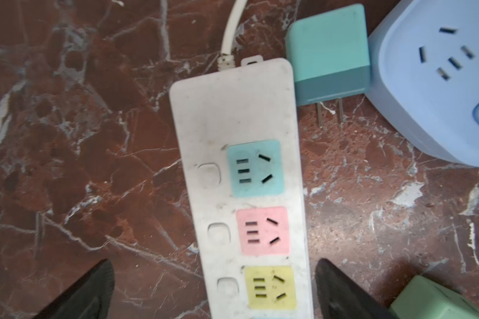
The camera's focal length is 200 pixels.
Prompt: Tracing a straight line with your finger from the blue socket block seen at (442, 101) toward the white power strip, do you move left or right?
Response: left

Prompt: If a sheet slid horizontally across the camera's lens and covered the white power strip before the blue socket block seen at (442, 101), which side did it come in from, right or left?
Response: left

